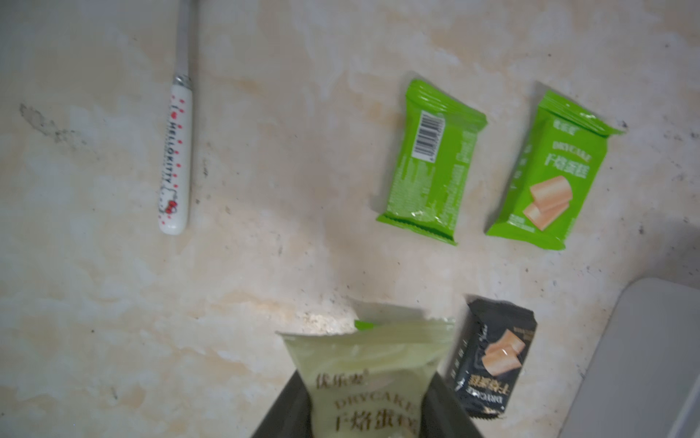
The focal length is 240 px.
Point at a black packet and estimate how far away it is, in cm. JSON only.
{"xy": [494, 344], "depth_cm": 17.1}
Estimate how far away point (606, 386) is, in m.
0.17
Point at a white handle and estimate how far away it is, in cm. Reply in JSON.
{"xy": [173, 203], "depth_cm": 14.7}
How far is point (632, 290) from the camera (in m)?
0.18
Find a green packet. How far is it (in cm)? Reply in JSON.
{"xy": [443, 125], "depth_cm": 14.5}
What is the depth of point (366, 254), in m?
0.17
